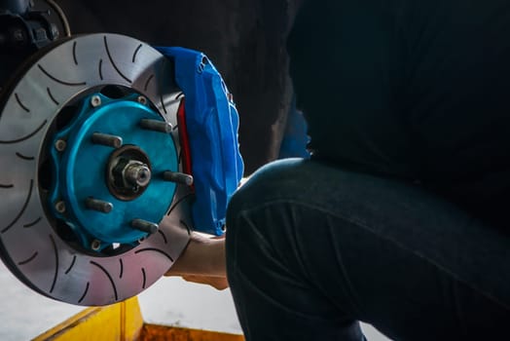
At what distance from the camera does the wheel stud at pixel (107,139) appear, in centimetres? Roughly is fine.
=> It's roughly 98 cm from the lens.
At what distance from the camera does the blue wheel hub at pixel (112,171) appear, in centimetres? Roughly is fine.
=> It's roughly 101 cm from the lens.
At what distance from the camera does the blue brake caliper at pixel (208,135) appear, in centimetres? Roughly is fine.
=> It's roughly 110 cm from the lens.
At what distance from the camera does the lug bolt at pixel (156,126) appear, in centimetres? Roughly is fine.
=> It's roughly 105 cm from the lens.
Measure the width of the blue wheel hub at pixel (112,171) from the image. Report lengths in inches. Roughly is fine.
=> 8 in wide.
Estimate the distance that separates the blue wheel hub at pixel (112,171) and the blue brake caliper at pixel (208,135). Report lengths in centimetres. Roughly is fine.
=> Around 16 cm, point to point.
